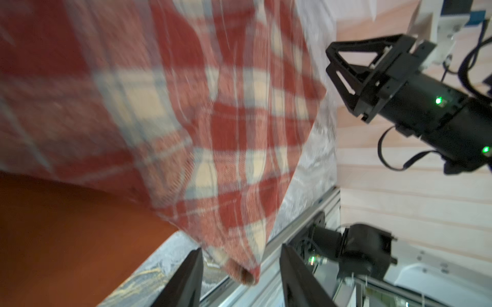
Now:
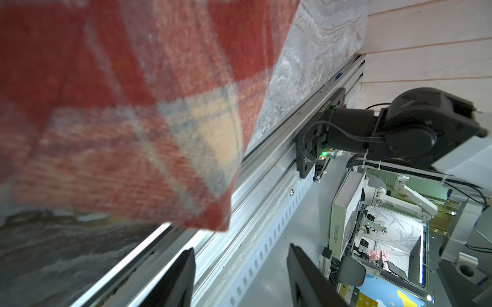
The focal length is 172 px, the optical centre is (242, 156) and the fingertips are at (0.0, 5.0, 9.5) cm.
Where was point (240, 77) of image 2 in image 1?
[267, 215]
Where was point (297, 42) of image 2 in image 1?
[290, 190]
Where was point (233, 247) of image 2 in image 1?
out of view
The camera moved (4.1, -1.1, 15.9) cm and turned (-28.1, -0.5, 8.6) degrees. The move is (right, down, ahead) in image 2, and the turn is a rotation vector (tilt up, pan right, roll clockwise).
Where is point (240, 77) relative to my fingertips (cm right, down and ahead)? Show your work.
Match in image 1: (267, 215)
Lens distortion: small, but non-square pixels can throw off triangulation
Estimated depth ≈ 10.6 cm
Right of the camera ≈ -0.1 cm
Down from the camera ≈ -4.6 cm
Offset = (right, down, depth) - fingertips = (-0.1, -4.6, 10.6) - (0.0, 5.0, 9.5) = (-0.1, -9.6, 1.1) cm
Would closing now pinch that exact spot? no
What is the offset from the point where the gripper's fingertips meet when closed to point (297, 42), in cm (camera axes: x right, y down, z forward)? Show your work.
Match in image 1: (290, 190)
Lens distortion: small, but non-square pixels can throw off triangulation
Estimated depth ≈ 17.7 cm
Right of the camera ≈ 5.8 cm
Down from the camera ≈ -11.0 cm
Offset = (right, down, depth) - fingertips = (5.8, -11.0, 17.7) - (0.0, 5.0, 9.5) = (5.8, -16.0, 8.2) cm
Would closing now pinch that exact spot? no
